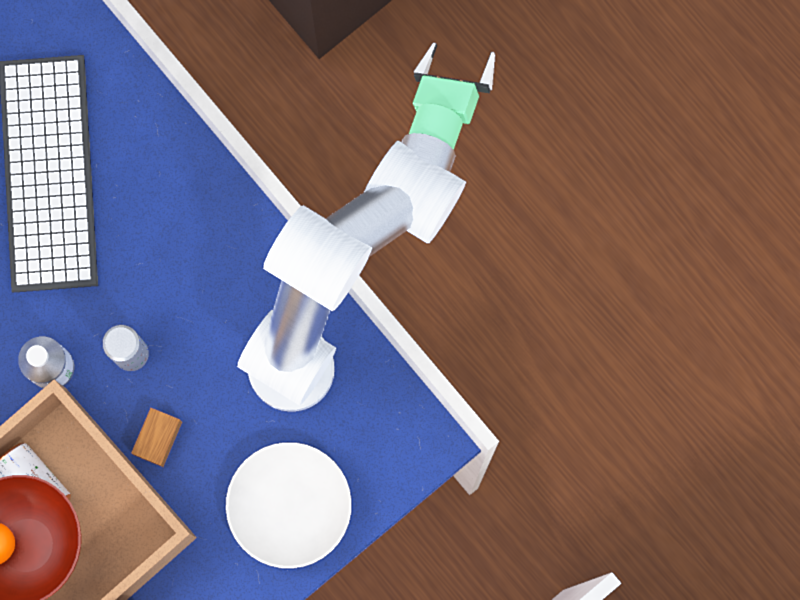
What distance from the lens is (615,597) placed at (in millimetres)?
4423

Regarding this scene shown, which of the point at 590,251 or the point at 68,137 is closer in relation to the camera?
the point at 68,137

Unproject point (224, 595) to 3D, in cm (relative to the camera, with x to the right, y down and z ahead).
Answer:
(-26.1, 43.9, 350.0)

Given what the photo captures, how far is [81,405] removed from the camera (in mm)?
3542

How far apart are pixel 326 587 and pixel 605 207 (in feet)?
2.954

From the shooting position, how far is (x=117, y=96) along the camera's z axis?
3.611m

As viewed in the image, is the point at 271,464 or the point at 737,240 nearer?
the point at 271,464

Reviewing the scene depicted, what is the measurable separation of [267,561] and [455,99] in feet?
2.483

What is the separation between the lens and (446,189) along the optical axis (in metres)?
3.131

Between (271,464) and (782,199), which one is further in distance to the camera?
(782,199)

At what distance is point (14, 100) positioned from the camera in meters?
3.597

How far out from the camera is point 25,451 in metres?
3.470

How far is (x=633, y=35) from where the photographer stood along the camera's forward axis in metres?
4.580

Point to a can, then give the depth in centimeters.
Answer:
[125, 348], 342.0 centimeters

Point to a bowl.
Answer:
[288,505]

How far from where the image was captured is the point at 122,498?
11.545 feet

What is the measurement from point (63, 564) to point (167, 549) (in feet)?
0.511

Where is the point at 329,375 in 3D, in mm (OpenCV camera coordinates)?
(-105, 113, 3512)

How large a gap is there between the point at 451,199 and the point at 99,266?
69.4cm
